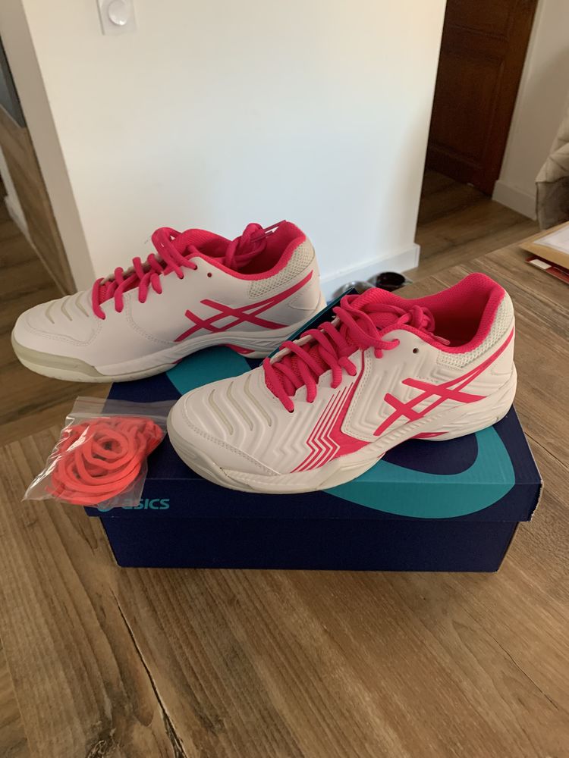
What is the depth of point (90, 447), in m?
0.40
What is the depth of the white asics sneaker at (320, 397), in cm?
40.2
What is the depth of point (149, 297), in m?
0.44
